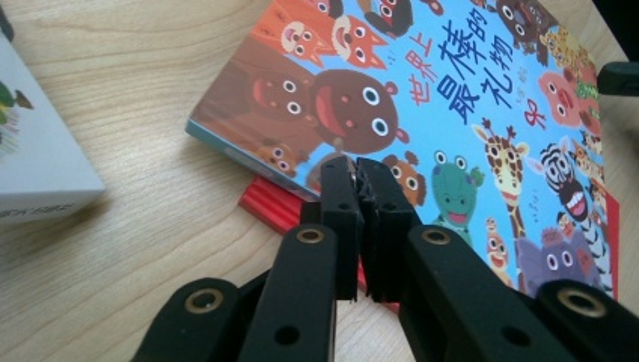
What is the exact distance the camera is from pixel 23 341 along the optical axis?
9.6 centimetres

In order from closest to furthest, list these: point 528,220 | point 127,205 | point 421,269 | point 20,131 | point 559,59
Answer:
point 421,269, point 20,131, point 127,205, point 528,220, point 559,59

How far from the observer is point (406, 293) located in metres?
0.08

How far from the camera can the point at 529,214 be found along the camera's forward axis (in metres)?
0.18

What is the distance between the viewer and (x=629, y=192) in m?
0.29

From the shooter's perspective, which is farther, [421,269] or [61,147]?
[61,147]

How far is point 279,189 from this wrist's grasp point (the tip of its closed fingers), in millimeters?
34

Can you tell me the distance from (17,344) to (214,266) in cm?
5.9

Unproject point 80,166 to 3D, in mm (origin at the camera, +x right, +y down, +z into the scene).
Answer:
(-75, -4, 103)

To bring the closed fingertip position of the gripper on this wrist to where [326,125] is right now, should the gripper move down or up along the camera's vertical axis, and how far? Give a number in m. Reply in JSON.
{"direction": "up", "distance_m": 0.028}

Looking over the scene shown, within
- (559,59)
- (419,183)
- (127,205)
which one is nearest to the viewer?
(127,205)

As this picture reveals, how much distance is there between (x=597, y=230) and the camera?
0.21 m

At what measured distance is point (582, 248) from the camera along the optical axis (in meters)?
0.20

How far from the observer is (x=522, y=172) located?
19.3 cm

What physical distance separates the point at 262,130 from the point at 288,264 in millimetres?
60

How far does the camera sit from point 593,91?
0.913 feet

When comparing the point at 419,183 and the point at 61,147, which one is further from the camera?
the point at 419,183

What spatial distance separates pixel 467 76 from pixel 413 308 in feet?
0.54

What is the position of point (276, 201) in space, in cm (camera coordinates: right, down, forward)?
(-1.7, 0.9, 13.2)

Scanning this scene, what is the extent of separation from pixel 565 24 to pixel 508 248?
0.998 feet

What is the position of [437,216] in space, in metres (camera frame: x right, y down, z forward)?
(0.055, 0.017, 0.150)

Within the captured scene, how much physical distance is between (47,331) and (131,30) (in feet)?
0.38

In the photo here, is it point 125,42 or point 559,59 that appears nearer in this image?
point 125,42

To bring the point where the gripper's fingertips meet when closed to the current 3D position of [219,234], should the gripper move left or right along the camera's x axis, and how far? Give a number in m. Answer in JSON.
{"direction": "left", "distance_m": 0.050}

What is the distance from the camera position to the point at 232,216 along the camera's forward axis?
13.3 centimetres

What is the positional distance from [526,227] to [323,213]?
15.5cm

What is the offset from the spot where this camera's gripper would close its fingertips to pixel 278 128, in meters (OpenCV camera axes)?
(-0.025, -0.025, 0.003)
